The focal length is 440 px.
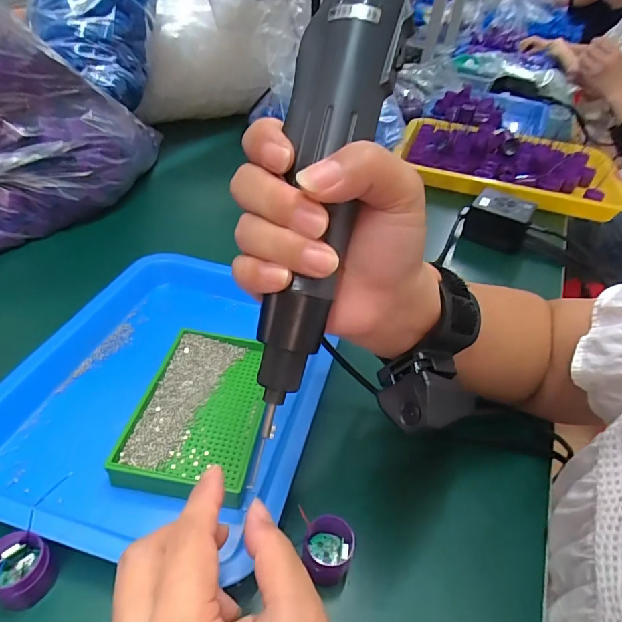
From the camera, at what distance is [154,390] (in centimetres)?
33.9

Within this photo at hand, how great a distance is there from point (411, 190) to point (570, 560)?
0.235 metres

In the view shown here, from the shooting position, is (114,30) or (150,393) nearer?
(150,393)

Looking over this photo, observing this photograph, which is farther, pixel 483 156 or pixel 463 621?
pixel 483 156

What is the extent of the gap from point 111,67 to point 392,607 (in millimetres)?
719

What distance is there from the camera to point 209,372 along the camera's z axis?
36.1 cm

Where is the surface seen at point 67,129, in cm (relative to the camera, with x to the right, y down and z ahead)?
(-26.7, -19.9, 48.2)

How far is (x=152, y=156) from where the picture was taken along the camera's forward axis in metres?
0.690

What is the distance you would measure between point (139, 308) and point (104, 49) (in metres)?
0.442

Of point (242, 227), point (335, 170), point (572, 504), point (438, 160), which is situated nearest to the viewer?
point (335, 170)

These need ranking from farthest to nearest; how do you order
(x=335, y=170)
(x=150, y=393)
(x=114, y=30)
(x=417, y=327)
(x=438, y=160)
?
(x=438, y=160) > (x=114, y=30) > (x=150, y=393) > (x=417, y=327) > (x=335, y=170)

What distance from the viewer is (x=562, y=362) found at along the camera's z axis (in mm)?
312

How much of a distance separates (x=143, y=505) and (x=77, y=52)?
643 mm

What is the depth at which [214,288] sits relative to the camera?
0.466 m

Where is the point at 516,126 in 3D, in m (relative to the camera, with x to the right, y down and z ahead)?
(0.559, -0.502, 1.197)

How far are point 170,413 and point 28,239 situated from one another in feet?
1.055

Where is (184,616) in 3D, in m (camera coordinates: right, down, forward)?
(-0.044, 0.106, 0.153)

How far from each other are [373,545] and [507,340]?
16.7 centimetres

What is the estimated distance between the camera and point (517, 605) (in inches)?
10.88

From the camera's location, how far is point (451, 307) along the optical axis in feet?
0.796

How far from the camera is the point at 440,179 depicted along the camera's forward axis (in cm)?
73.5

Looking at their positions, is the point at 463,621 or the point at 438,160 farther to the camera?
the point at 438,160

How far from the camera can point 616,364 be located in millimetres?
256
